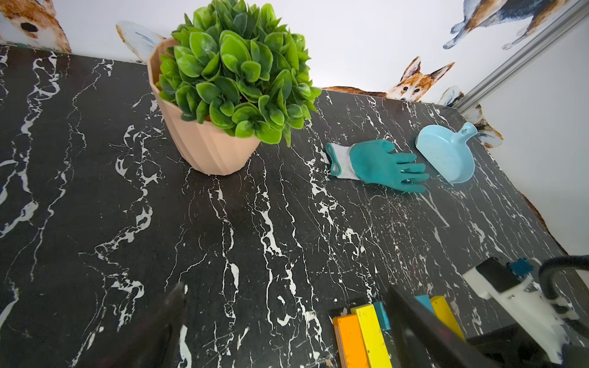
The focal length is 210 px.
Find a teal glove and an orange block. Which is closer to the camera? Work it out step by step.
Teal glove: at (367, 162), depth: about 37.9 cm
Orange block: at (346, 326), depth: about 24.8 cm
Comparison: 24.8 < 37.9
Closer to the camera: orange block
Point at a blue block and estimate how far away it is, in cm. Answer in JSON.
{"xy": [379, 305], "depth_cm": 27.3}
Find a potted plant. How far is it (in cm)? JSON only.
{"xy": [232, 86], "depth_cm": 16.6}
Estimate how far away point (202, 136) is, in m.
0.206
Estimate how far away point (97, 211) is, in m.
0.232
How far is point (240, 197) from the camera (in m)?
0.294
